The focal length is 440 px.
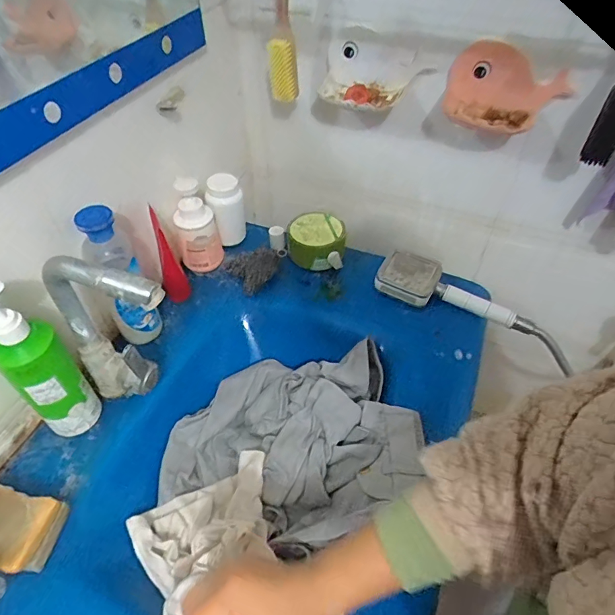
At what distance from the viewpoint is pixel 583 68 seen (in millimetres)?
536

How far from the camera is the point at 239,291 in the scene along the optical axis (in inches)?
28.70

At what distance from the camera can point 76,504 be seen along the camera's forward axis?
0.523m

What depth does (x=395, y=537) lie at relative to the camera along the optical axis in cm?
36.1

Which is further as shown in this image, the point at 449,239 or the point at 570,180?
the point at 449,239

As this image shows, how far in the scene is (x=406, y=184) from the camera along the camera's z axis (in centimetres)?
77.0

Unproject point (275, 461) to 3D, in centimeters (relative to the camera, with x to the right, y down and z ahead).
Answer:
(-4.4, 21.0, 60.1)

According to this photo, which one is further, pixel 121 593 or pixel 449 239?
pixel 449 239

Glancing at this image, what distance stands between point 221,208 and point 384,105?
30.5cm

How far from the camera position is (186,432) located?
636mm

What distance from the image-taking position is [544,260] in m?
0.750

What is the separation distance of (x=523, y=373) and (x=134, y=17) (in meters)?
1.010

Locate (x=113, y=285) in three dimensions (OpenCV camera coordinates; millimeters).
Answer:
(-180, -20, 408)

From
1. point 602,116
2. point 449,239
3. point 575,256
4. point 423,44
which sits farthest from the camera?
point 449,239

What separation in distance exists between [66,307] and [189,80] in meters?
0.452

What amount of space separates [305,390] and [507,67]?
0.507 m

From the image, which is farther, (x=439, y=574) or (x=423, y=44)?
(x=423, y=44)

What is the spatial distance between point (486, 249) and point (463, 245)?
39 mm

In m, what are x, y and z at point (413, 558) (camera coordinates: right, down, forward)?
(0.084, 0.200, 0.351)

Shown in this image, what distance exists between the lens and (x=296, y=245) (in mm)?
734

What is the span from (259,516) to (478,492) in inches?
11.99

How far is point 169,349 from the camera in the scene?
67.6 cm

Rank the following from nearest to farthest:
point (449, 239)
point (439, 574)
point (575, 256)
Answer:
point (439, 574), point (575, 256), point (449, 239)
